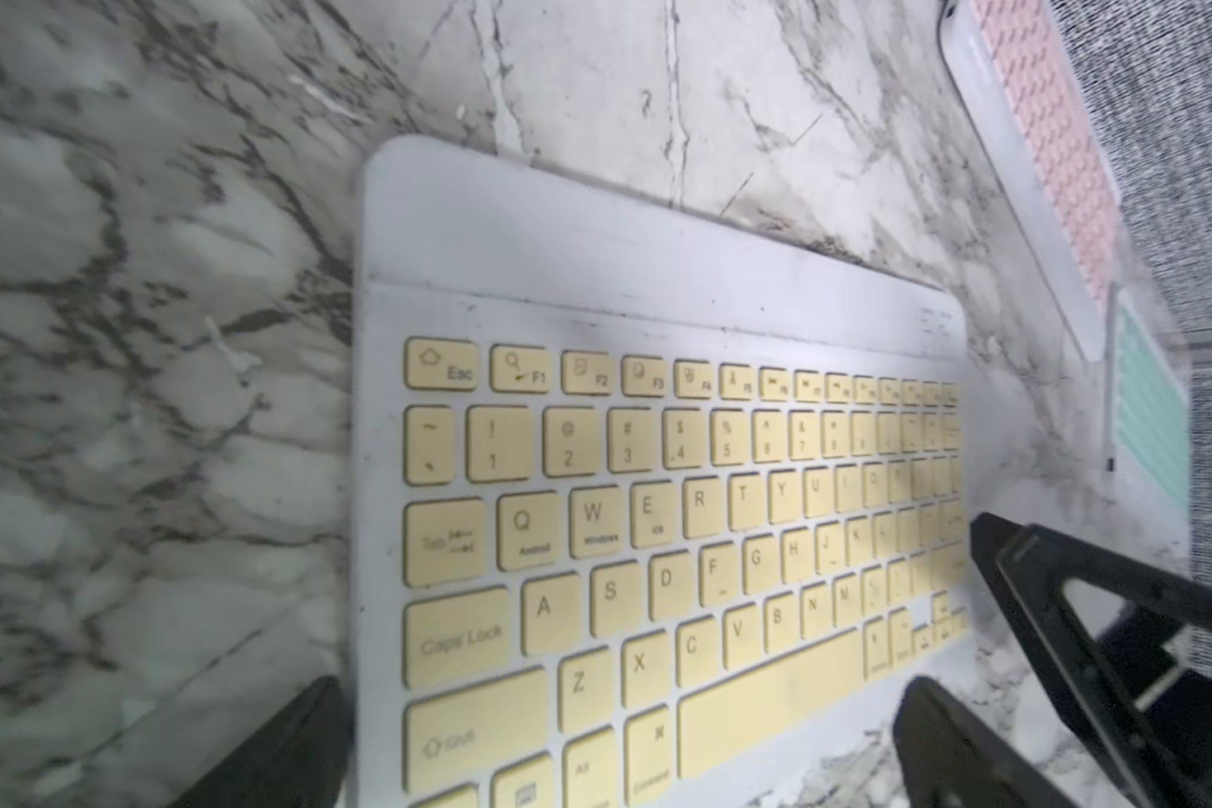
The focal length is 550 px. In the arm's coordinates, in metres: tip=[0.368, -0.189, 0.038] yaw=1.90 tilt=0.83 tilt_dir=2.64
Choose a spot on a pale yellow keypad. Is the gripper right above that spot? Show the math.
Pale yellow keypad: at (430, 422)
Spot straight below the gripper: (546, 662)
Gap right in the image: about -0.025 m
Gap up in the image: about 0.045 m
Image right, in the arm's axes = (cos(yaw), sin(yaw)) = (cos(1.90), sin(1.90)) = (-0.323, 0.946)
Image up, in the arm's axes = (-sin(yaw), cos(yaw)) = (-0.946, -0.323)
Move = gap right * image right + gap up * image up = -0.025 * (-0.323, 0.946) + 0.045 * (-0.946, -0.323) = (-0.034, -0.038) m
Goal = tip + move = (0.368, -0.189) + (-0.034, -0.038) = (0.334, -0.227) m
Length of the move = sqrt((-0.034)^2 + (-0.038)^2) = 0.051 m
Lined up (within 0.02 m)? 0.051 >= 0.02, so no
